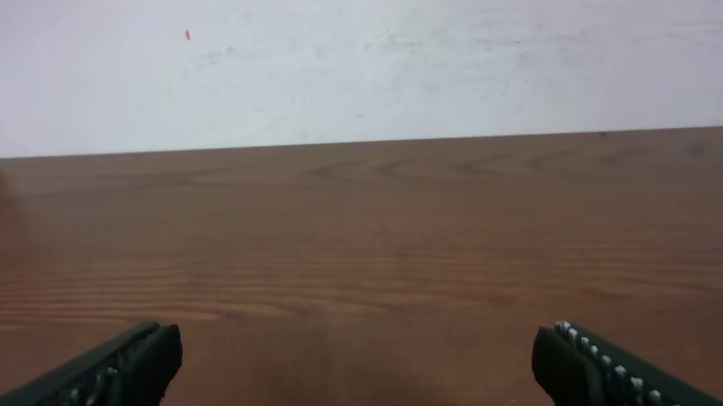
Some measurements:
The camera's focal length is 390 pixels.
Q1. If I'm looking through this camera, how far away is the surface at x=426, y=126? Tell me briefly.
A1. 24.0 inches.

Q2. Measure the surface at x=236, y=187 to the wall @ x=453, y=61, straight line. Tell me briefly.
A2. Estimated: 13.8 inches.

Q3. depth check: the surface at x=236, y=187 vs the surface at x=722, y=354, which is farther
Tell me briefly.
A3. the surface at x=236, y=187

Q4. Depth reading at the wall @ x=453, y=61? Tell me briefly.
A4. Around 22.1 inches.

